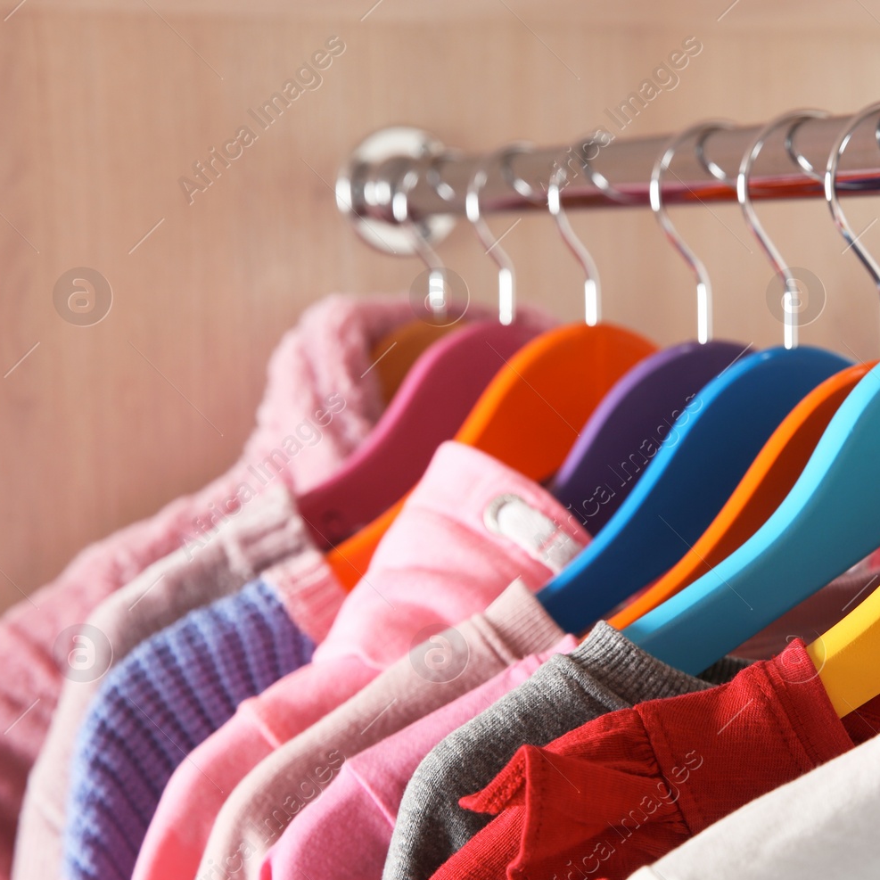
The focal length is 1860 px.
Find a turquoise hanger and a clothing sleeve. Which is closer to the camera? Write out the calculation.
Turquoise hanger: at (865, 466), depth ≈ 61.8 cm
Clothing sleeve: at (163, 730), depth ≈ 68.9 cm
Comparison: 61.8 < 68.9
Answer: turquoise hanger
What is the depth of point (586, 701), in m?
0.58
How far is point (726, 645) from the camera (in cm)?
61.2
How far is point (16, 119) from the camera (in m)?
0.87
